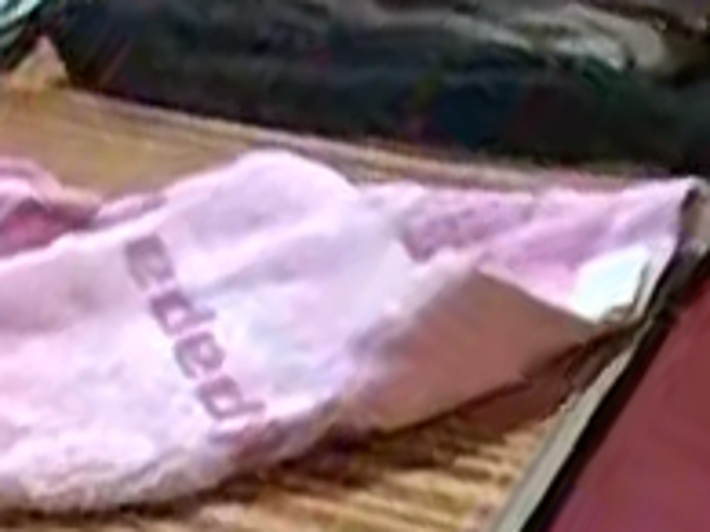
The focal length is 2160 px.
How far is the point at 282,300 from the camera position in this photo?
699 millimetres

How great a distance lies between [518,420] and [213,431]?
9.5 cm

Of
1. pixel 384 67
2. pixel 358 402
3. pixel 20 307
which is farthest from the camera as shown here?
pixel 384 67

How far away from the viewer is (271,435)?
2.109ft

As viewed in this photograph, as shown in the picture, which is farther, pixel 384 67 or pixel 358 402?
pixel 384 67

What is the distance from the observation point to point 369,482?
0.641 m

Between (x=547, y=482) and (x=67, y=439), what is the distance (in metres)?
0.150

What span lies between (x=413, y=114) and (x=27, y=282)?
0.531ft

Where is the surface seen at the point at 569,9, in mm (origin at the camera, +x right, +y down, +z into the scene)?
(76, -91, 771)

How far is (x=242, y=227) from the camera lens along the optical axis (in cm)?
73.7

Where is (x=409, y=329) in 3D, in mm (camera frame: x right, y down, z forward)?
(16, 19, 636)

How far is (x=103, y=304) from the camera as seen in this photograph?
0.714 m

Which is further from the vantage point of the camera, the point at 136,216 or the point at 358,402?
the point at 136,216

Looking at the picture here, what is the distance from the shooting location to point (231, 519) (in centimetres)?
64.1

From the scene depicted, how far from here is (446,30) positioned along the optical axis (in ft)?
2.565

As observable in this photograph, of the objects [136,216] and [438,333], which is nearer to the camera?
[438,333]

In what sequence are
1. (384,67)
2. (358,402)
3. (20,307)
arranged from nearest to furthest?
(358,402)
(20,307)
(384,67)

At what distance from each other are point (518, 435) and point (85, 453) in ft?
0.440

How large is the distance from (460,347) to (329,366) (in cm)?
4.5

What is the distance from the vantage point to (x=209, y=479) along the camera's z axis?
64.7 cm

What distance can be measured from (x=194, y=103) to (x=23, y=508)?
239 millimetres

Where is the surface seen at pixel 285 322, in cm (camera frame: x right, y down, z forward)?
(-2.2, 1.8, 68.9)

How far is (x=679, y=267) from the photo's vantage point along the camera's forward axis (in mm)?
684
